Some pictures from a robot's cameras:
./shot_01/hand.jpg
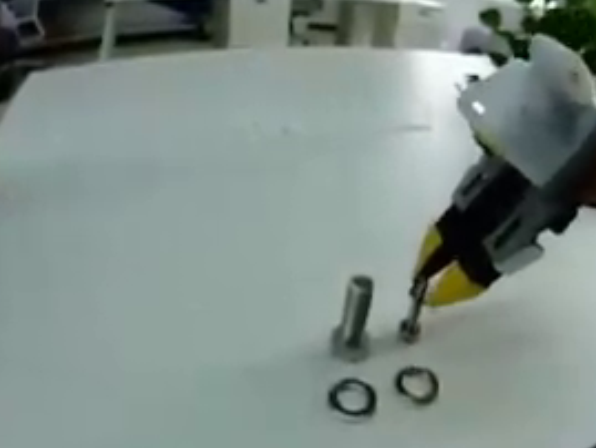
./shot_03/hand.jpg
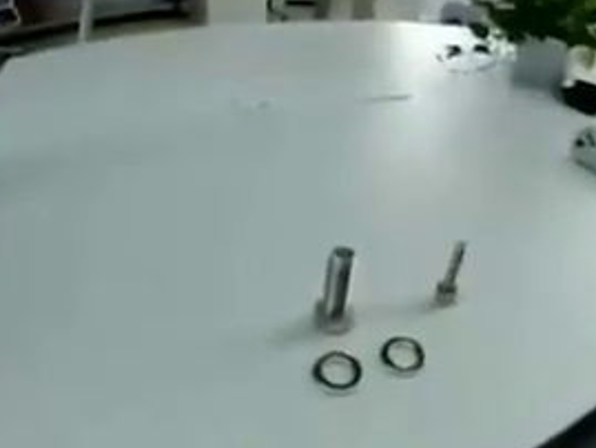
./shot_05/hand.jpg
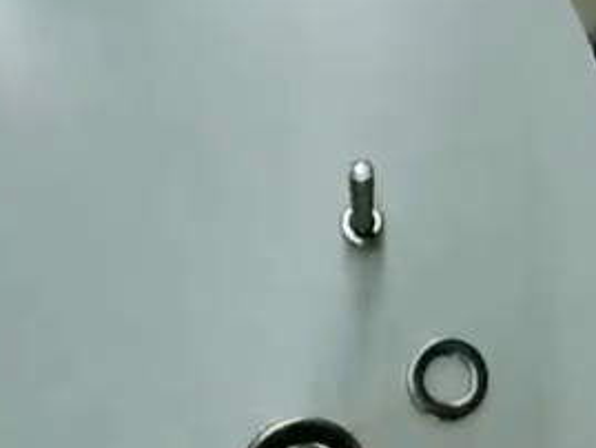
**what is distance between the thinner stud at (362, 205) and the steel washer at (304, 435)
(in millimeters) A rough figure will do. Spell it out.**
ninety-three millimetres

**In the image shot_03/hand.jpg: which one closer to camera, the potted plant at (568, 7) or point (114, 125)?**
point (114, 125)

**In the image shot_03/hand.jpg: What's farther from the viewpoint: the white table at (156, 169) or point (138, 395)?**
the white table at (156, 169)

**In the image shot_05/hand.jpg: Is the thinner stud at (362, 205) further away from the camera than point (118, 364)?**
no

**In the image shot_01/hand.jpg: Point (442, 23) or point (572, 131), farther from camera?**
point (442, 23)

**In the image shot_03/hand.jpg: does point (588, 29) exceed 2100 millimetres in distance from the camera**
no

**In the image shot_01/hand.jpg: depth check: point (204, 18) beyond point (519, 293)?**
yes

